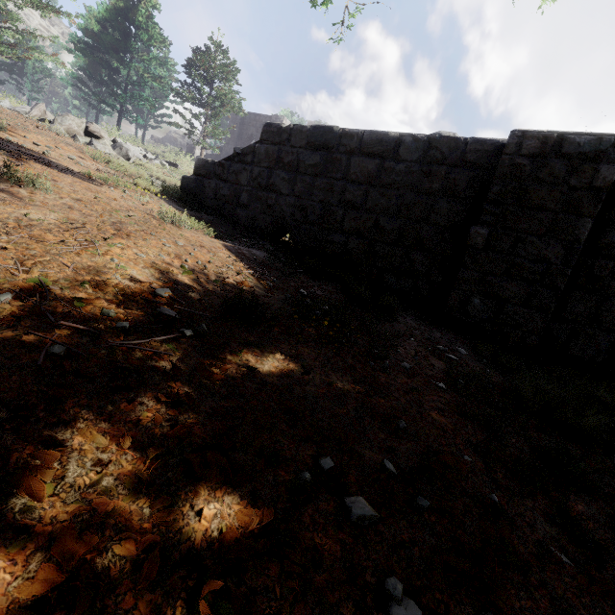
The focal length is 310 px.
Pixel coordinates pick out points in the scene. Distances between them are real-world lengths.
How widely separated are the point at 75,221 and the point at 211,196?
16.6ft

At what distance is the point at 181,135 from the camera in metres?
59.8

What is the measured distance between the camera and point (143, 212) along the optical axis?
166 inches

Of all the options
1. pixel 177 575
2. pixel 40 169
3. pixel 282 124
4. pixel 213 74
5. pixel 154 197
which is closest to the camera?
pixel 177 575

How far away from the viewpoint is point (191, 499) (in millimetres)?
1114

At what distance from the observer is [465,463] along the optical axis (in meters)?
1.82

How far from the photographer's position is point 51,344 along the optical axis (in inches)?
55.7

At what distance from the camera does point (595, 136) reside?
3.91 m

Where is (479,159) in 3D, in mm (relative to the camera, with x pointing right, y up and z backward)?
(2689, 2312, -4820)

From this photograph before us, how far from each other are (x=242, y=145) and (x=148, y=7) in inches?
436

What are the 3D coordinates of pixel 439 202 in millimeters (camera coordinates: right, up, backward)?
(2207, 1758, -5137)

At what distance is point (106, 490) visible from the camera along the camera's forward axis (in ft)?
3.30

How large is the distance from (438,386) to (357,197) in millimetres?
4143

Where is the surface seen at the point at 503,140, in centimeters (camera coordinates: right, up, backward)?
(296, 252, -465)

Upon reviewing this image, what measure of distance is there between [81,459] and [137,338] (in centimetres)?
80

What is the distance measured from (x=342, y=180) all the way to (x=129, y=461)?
5799mm

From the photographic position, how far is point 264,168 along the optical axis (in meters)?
6.70

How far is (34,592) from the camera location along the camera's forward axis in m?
0.73

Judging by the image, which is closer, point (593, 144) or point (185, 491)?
point (185, 491)

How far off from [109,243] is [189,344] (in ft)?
4.58

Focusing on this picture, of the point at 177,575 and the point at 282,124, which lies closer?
the point at 177,575

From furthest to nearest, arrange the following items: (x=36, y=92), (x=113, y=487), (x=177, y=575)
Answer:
(x=36, y=92) > (x=113, y=487) > (x=177, y=575)

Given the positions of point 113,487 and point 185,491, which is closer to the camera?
point 113,487
